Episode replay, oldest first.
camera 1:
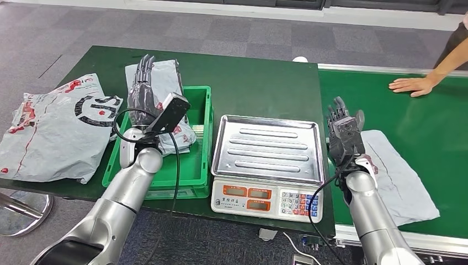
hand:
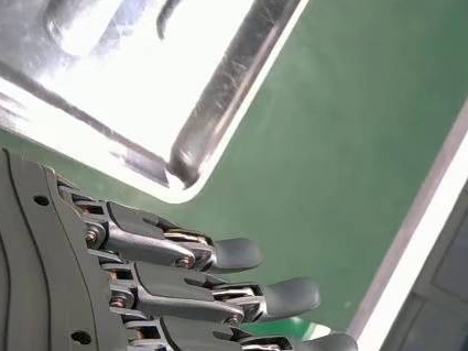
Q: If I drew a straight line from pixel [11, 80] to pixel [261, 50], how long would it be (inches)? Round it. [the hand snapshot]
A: 5 inches
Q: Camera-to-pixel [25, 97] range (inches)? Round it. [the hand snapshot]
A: 8 inches
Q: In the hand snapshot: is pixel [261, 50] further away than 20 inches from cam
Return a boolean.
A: False
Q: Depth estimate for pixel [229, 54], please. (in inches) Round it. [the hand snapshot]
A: 10 inches
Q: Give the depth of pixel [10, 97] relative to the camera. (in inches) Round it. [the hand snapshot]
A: 8 inches
